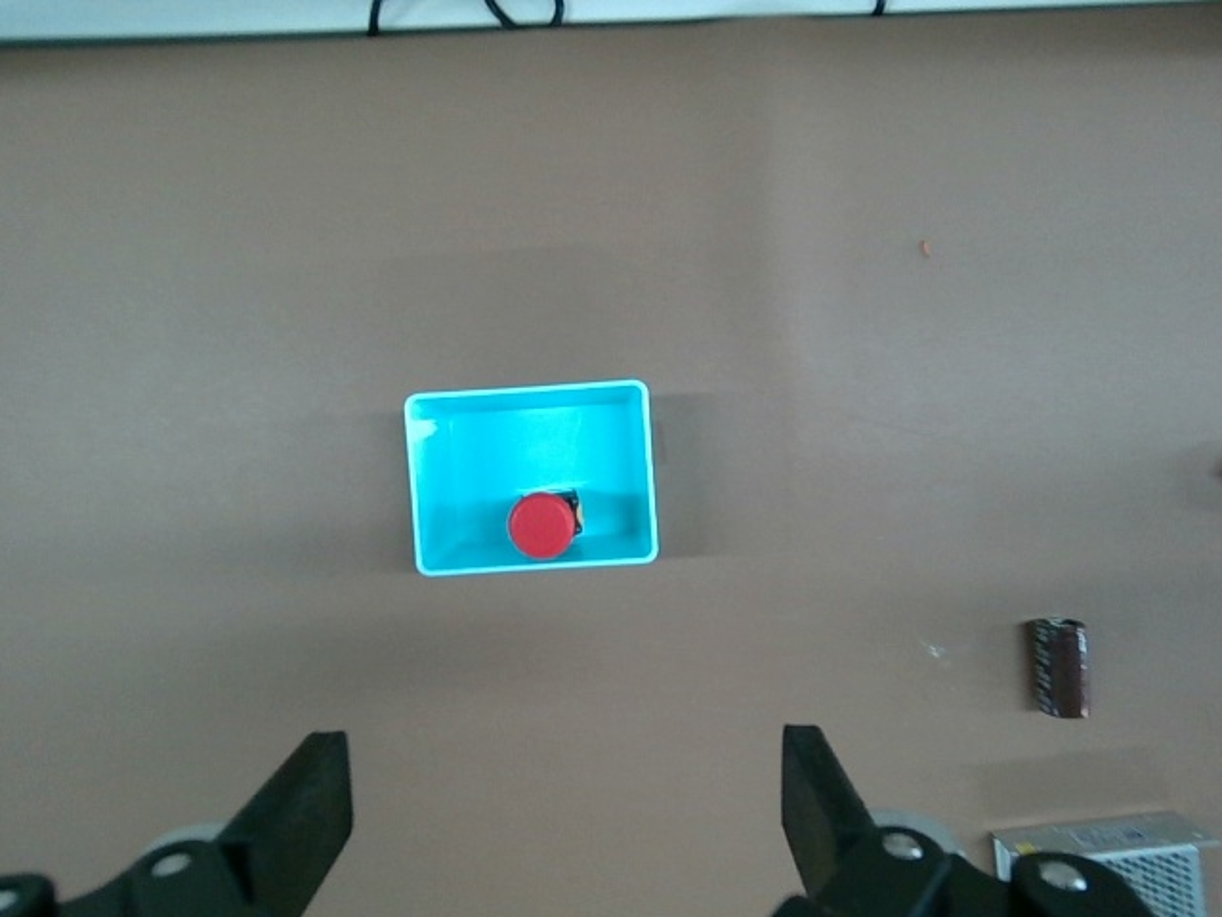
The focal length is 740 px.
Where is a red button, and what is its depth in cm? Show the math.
Location: (541, 520)
Endpoints: (508, 526), (575, 526)
Size in pixels = 575 − 508 = 67 px
Physical size ≈ 3.8 cm
Distance from the camera = focal length × physical size ÷ size in pixels = 740 × 3.8 ÷ 67 = 42.0 cm
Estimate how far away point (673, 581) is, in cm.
50.8
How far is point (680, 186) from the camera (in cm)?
49.9
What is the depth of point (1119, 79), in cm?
49.4
